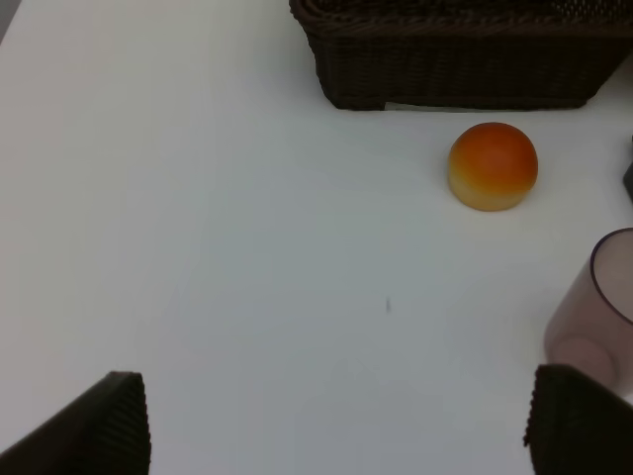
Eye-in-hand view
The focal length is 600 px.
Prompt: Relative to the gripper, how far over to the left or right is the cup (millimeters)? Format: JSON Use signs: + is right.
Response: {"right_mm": 139}

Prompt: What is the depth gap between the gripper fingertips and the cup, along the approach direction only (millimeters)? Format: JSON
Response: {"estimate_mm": 169}

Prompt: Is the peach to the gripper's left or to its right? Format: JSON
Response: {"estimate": "right"}

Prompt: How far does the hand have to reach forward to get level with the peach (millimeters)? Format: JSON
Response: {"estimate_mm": 324}

